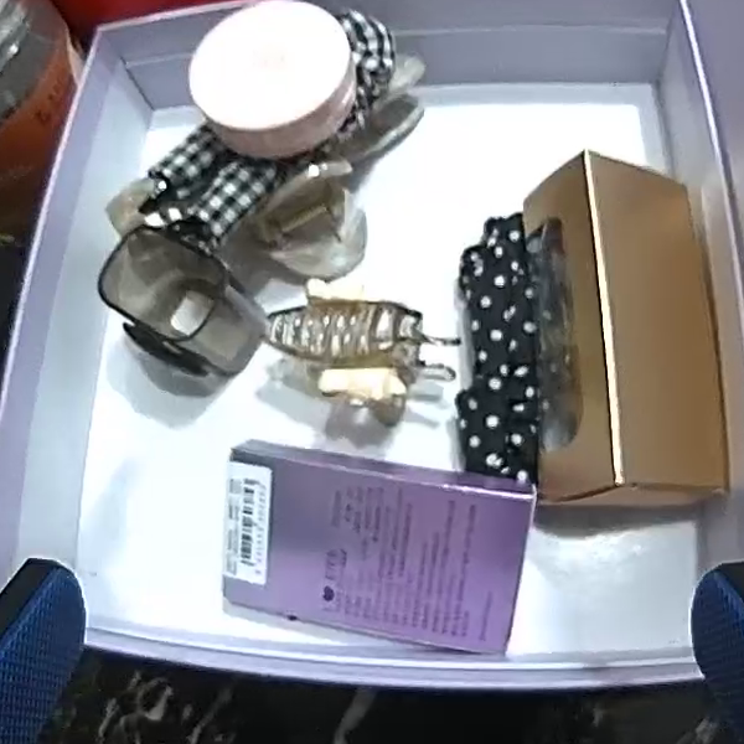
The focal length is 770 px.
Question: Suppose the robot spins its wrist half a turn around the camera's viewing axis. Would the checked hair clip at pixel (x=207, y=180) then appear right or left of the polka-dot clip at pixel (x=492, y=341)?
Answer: Right.

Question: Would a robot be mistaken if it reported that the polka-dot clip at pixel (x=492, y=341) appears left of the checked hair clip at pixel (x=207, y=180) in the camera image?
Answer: Yes.

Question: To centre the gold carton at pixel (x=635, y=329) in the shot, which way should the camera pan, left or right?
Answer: Right.

